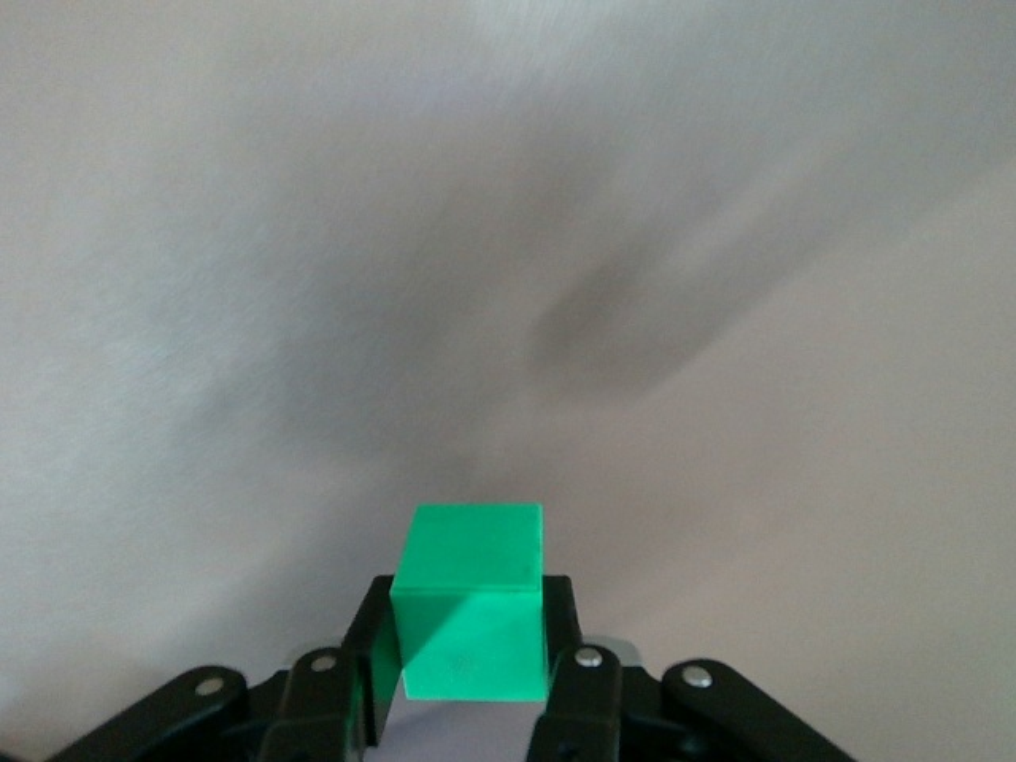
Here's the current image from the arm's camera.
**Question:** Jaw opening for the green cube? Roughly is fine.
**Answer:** About 34 mm

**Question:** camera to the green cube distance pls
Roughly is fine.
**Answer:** About 142 mm

